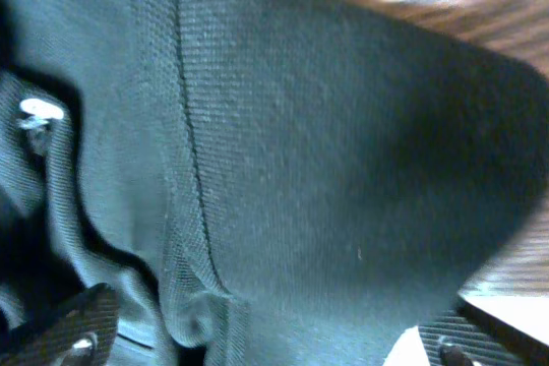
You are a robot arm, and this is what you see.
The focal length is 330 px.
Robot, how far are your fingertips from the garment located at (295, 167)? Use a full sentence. From the end effector fingertips to the garment located at (295, 167) it is 4 cm.
